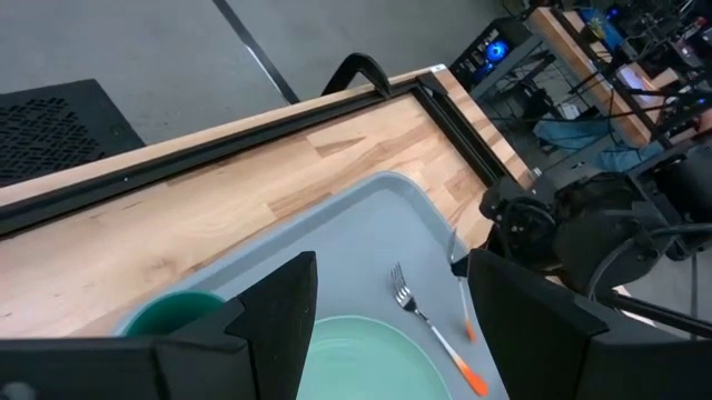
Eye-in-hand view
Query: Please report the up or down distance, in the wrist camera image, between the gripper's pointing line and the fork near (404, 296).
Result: 22.1 centimetres down
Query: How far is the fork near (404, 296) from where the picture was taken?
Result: roughly 47.5 centimetres
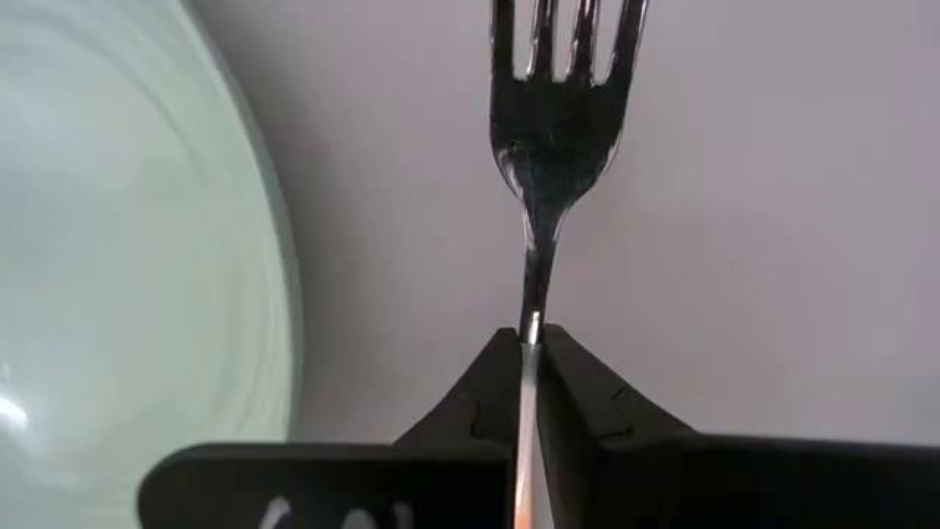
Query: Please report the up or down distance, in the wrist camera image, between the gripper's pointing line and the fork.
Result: 5.1 centimetres up
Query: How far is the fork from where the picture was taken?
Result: roughly 9.4 centimetres
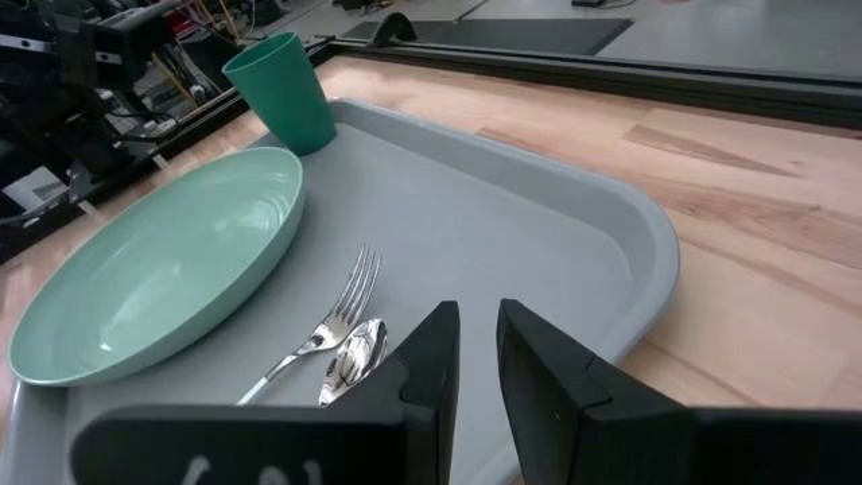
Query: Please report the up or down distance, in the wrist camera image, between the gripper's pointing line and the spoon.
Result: 8.0 centimetres down
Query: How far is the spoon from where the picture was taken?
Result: roughly 23.4 centimetres
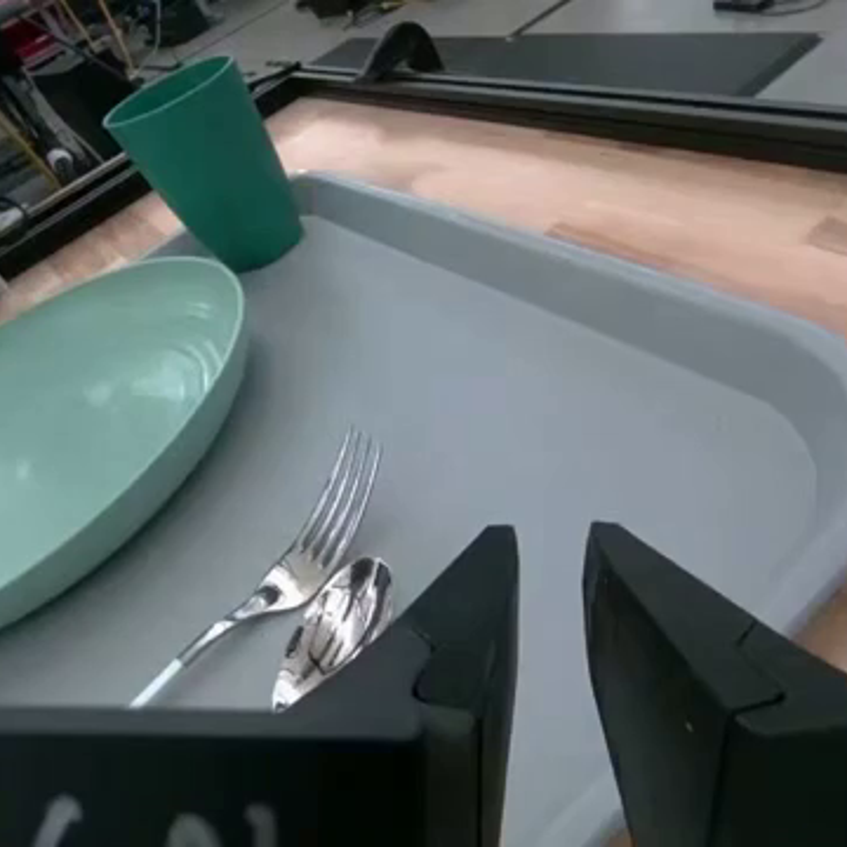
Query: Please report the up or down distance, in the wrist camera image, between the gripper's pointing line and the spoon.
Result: 8.2 centimetres down
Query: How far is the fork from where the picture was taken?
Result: roughly 26.4 centimetres
